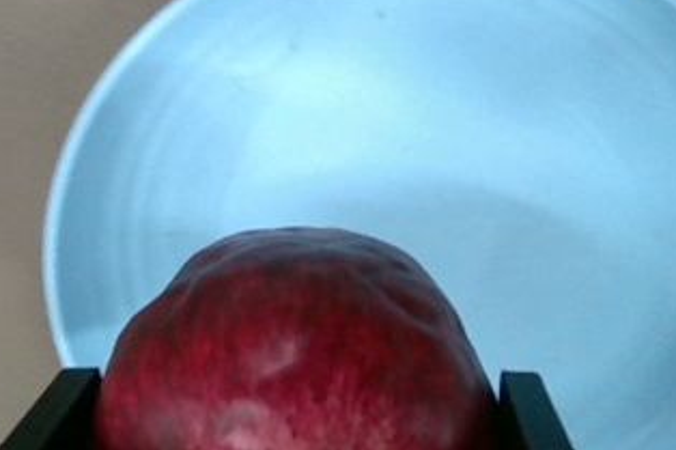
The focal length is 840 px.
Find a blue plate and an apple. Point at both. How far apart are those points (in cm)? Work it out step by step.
Blue plate: at (470, 91), depth ~ 22.2 cm
Apple: at (293, 446), depth ~ 12.0 cm
Gap in the image plane ~ 6.7 cm
Depth gap = 22.2 - 12.0 = 10.2 cm
Total distance = sqrt(gap in the image plane**2 + depth gap**2) = sqrt(6.7**2 + 10.2**2) = 12.2 cm
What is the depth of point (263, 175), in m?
0.233
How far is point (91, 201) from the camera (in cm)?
22.4
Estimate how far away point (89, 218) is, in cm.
22.5
